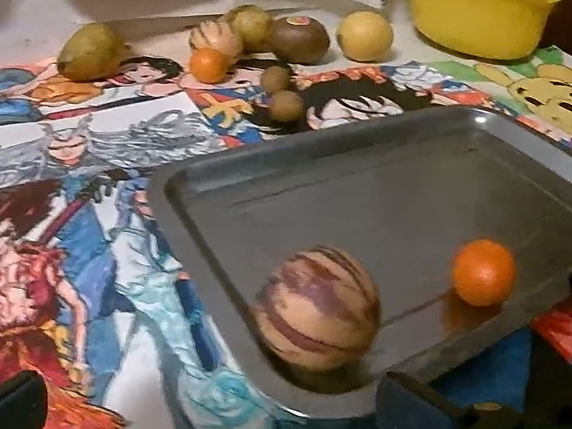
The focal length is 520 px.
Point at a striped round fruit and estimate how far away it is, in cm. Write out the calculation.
Location: (316, 308)
Opposite edges: (273, 270), (366, 355)
Size in the image = √((366 − 273)² + (355 − 270)²) = 126 px
Physical size ≈ 4.9 cm
Depth = focal length × physical size / size in the image = 520 × 4.9 / 126 = 20.2 cm
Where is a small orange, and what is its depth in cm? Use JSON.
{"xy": [483, 273], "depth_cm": 21.5}
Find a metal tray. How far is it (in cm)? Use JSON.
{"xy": [555, 158], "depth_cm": 32.5}
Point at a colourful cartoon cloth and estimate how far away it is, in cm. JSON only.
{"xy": [12, 269], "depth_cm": 26.5}
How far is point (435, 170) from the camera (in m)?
0.335
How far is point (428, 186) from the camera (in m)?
0.318
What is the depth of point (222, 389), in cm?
20.8
